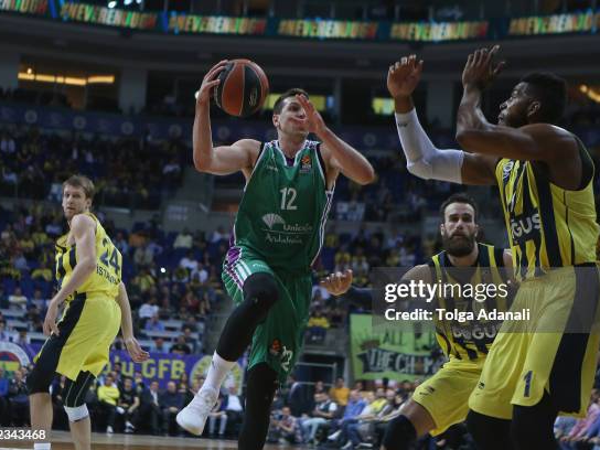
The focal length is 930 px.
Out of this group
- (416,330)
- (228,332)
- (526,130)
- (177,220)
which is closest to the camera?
(526,130)

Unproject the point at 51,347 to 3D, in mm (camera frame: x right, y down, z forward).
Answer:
(-1796, 888, 6756)

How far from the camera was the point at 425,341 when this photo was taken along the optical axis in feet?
56.5

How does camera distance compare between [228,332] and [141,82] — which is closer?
[228,332]

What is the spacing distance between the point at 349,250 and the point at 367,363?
7996 millimetres

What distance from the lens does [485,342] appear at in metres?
5.89

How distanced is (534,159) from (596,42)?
2554cm

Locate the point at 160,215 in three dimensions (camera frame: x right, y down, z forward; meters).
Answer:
(-4.04, -0.27, 27.07)

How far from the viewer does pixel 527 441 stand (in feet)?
13.8

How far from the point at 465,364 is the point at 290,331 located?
1.16 m

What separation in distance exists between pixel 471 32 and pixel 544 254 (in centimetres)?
2460

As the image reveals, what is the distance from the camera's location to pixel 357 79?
31885 millimetres

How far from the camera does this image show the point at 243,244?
5.80 m

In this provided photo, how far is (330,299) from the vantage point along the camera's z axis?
20.9 meters

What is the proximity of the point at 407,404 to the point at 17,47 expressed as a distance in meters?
27.2

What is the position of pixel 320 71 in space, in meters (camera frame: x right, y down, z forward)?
(0.69, -5.20, 31.51)

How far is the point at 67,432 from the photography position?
49.1 ft

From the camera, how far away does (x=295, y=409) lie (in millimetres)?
16127

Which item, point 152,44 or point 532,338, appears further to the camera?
point 152,44

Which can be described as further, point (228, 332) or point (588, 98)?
point (588, 98)

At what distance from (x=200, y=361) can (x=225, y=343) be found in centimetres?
1194

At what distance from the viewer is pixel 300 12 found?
31.5m

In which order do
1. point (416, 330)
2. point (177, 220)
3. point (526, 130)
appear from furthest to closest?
point (177, 220) > point (416, 330) > point (526, 130)
